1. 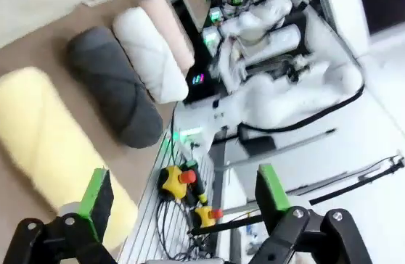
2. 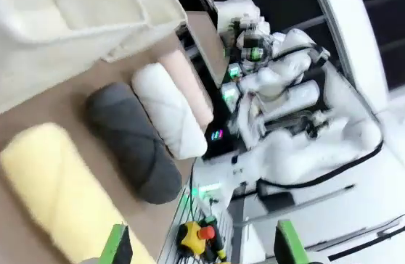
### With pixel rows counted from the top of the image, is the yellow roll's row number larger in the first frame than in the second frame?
No

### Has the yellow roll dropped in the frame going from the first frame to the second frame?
Yes

